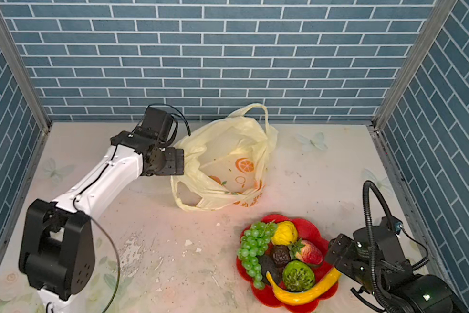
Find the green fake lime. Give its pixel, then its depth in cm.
(298, 275), 82.1 cm
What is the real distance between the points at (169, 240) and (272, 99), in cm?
58.6
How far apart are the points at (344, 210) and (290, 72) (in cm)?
45.0
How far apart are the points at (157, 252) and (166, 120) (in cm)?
37.9
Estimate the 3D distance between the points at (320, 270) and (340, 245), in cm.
16.6
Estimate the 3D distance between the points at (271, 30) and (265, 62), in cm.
11.1
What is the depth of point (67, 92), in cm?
116.8
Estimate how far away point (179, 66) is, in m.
1.084
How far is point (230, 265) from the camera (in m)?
0.911
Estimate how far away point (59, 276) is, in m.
0.499
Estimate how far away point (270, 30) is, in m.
0.995
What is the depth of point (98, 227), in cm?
48.5
